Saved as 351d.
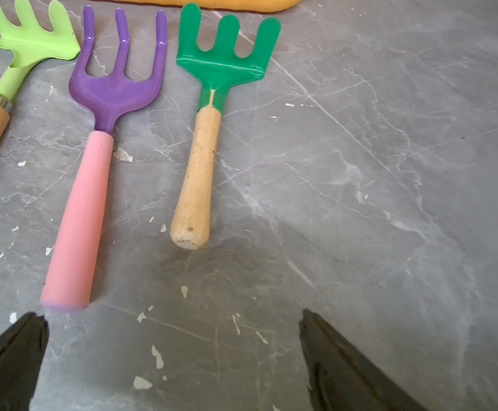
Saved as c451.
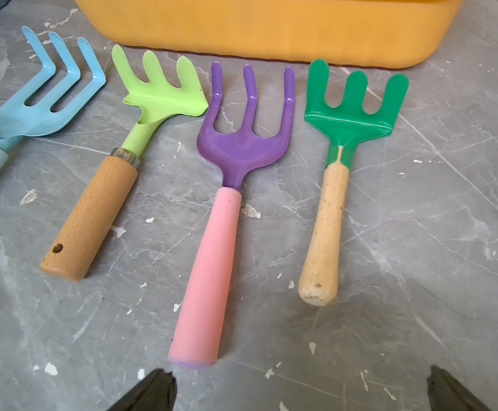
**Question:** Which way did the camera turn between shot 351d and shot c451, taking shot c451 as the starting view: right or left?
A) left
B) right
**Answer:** B) right

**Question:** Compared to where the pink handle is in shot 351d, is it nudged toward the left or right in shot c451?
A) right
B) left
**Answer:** A) right

